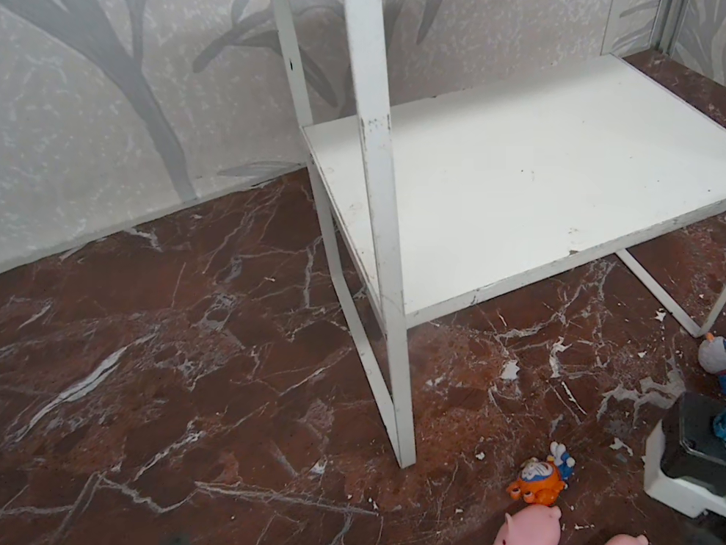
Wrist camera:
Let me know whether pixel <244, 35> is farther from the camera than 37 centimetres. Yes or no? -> Yes.
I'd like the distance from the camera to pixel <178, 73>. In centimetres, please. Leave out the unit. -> 57.5
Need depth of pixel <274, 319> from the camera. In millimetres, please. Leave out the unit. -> 489
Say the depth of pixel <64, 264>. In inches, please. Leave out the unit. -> 22.8
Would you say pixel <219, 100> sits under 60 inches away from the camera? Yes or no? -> Yes.
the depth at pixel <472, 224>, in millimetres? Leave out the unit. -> 300
